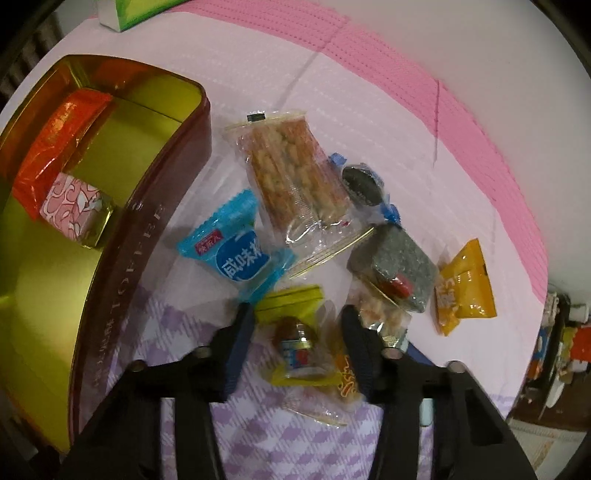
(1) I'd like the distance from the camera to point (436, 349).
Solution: approximately 0.170 m
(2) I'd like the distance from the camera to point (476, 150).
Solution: approximately 0.229 m
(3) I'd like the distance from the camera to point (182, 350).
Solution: approximately 0.110 m
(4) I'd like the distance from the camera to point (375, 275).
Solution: approximately 0.132 m
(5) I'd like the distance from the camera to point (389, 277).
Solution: approximately 0.127 m
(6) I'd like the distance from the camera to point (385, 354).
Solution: approximately 0.075 m
